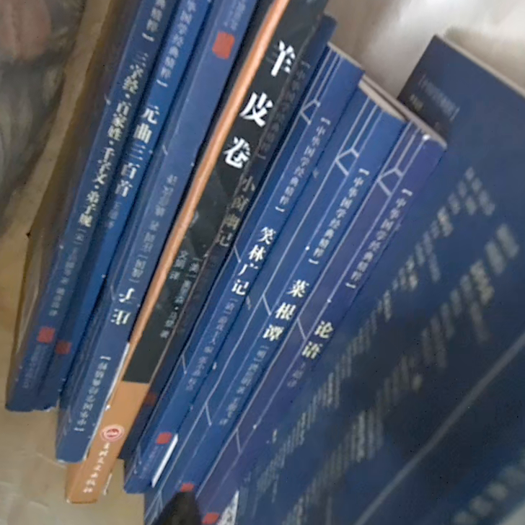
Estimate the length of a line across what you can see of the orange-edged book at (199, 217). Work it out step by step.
Actual size ~ 1.7 cm
Edge pixels: (180, 210), (235, 232)
Size in the image = sqrt((235 - 180)**2 + (232 - 210)**2) = 59 px
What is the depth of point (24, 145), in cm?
23.3
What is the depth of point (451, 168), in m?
0.104
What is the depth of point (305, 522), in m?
0.098
